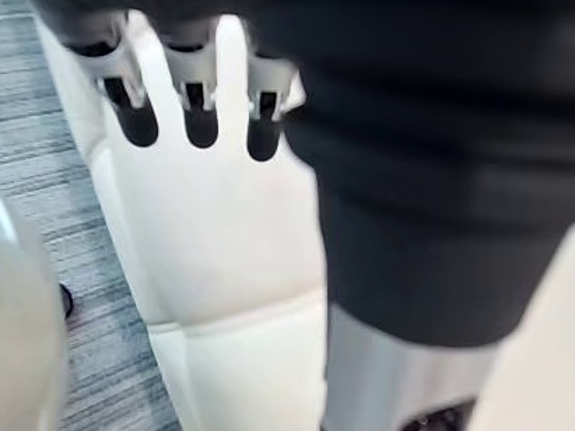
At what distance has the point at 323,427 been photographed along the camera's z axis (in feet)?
0.250

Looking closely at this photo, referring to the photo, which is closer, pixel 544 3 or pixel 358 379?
pixel 544 3

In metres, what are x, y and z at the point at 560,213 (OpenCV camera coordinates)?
(0.031, 0.000, 0.051)

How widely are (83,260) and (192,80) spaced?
1.371 feet

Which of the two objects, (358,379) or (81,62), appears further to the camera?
(81,62)

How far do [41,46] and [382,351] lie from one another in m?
0.623

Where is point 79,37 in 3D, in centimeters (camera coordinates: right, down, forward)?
(-4.8, -4.1, 9.7)

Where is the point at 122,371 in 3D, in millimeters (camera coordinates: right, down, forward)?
(-197, 186, 481)

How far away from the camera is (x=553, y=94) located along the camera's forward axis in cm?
4.5

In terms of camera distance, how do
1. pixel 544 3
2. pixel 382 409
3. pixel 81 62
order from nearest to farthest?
pixel 544 3
pixel 382 409
pixel 81 62

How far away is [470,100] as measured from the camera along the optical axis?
4.6 cm

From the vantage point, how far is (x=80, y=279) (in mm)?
488

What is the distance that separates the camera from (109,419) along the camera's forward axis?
0.463 metres

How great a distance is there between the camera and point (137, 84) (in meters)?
0.143

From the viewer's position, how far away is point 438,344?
0.189 feet

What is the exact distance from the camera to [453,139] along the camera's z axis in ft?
0.157

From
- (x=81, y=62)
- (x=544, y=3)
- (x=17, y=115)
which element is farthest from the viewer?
(x=17, y=115)

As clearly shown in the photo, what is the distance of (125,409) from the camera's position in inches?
18.57

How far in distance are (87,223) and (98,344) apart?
14.8 centimetres

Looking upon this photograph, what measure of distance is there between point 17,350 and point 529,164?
18.1 centimetres

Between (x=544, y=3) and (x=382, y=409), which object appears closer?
(x=544, y=3)
